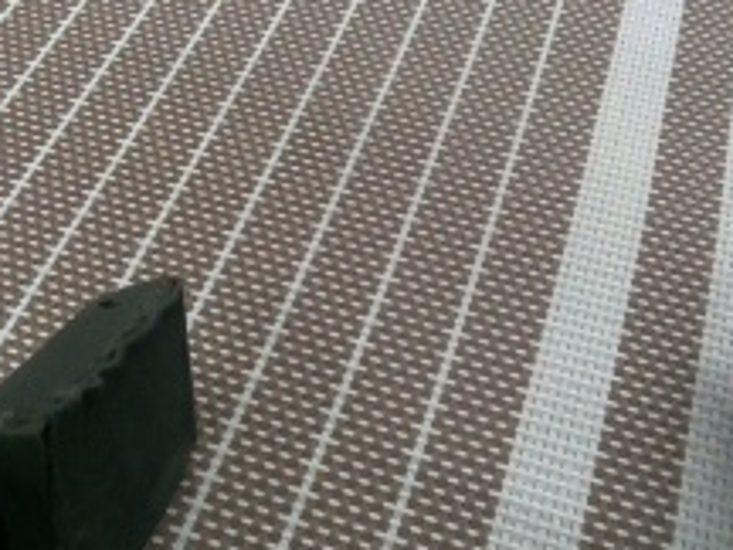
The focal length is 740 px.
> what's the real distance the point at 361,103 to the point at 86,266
5.5 cm
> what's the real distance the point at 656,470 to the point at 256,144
8.3 cm
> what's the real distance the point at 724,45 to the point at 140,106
11.0 cm
